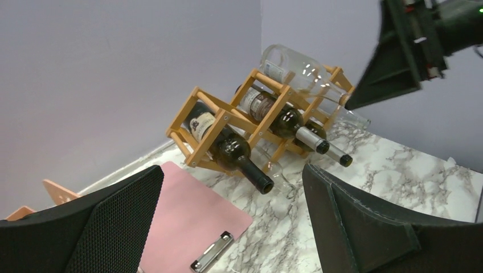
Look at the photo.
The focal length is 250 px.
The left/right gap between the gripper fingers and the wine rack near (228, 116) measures 1.9 centimeters left.
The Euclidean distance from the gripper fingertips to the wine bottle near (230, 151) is 31.2 centimeters.
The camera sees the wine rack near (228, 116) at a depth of 45.3 centimeters.
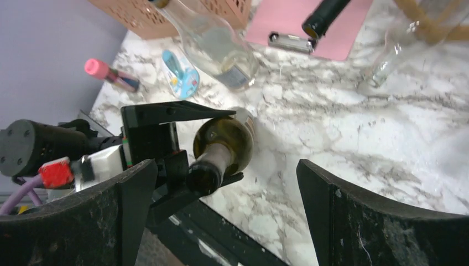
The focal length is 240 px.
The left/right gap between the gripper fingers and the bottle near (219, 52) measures 2.1 centimeters left.
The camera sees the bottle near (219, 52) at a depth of 39.1 centimeters.
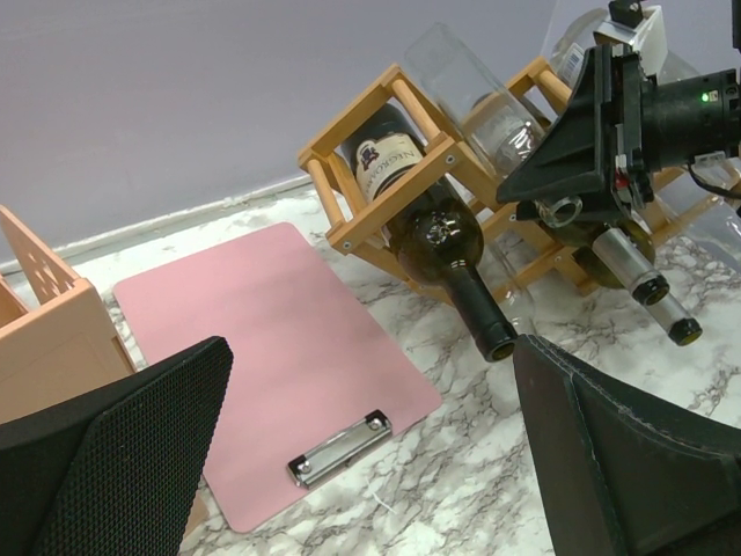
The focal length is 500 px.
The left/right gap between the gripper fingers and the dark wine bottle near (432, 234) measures 3.8 centimeters right.
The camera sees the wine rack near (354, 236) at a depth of 40.2 centimeters.
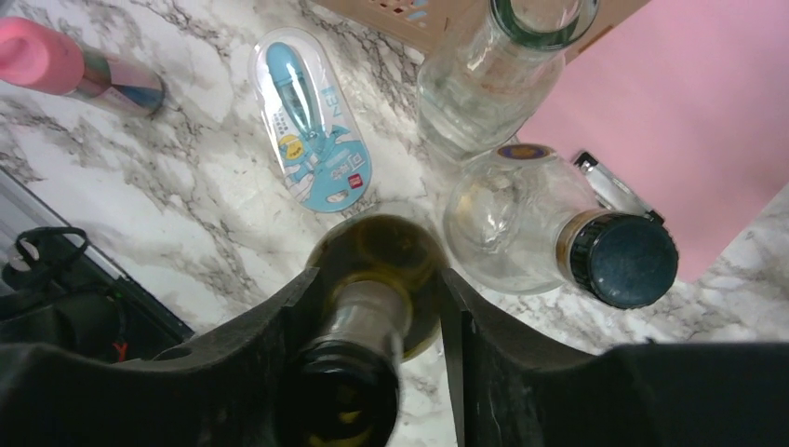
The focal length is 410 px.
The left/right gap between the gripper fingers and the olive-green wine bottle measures 0.2 centimeters left.
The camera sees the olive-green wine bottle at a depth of 16.8 centimeters.
